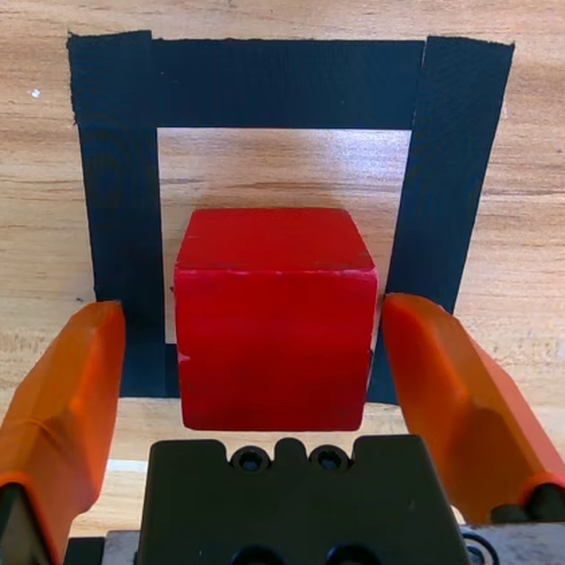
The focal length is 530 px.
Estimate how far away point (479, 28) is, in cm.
11.7
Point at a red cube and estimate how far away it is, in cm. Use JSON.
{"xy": [274, 283], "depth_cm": 10.2}
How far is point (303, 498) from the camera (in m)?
0.071
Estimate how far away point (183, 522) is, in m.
0.069
